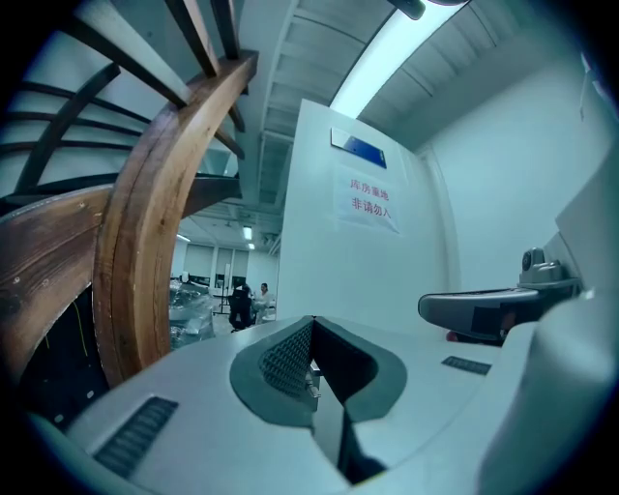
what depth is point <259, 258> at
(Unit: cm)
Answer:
It's about 348.0 centimeters away.
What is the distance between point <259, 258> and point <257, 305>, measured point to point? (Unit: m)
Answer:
Around 1.127 meters.
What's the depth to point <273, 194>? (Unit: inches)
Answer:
The depth is 90.1 inches.
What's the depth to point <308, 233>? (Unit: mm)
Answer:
Its depth is about 388 millimeters.
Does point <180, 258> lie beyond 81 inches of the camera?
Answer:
Yes
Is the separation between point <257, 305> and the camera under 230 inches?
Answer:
Yes
